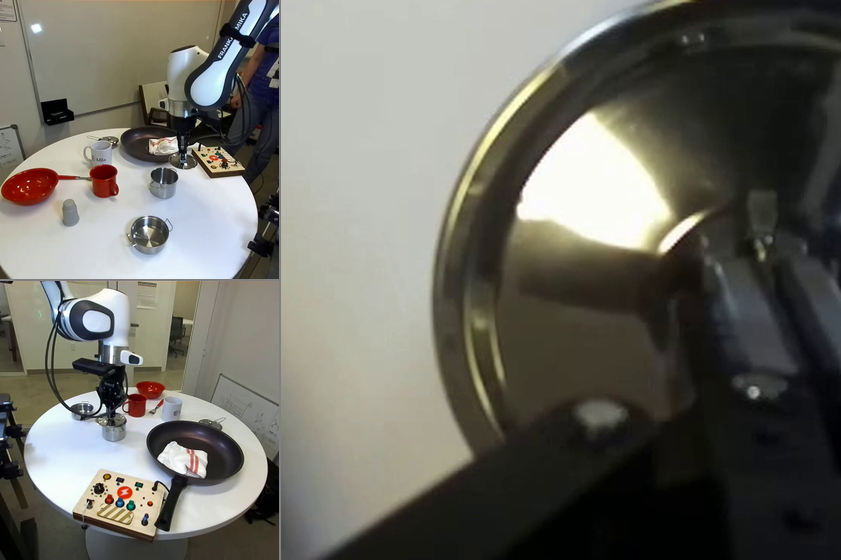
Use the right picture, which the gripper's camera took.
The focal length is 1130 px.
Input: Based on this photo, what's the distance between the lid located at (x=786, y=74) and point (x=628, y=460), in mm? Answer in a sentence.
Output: The distance from the lid located at (x=786, y=74) to point (x=628, y=460) is 94 mm.
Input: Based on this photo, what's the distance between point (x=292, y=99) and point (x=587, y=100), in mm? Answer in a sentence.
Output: The distance from point (x=292, y=99) to point (x=587, y=100) is 120 mm.
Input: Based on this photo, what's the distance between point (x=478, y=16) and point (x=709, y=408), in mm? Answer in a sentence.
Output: The distance from point (x=478, y=16) to point (x=709, y=408) is 170 mm.
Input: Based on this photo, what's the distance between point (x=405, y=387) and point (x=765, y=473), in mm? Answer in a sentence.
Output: The distance from point (x=405, y=387) to point (x=765, y=473) is 202 mm.
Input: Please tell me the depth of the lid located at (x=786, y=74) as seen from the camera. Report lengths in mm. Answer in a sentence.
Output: The lid located at (x=786, y=74) is at a depth of 186 mm.
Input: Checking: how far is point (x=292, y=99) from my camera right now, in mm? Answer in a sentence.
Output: The z-distance from the camera to point (x=292, y=99) is 283 mm.
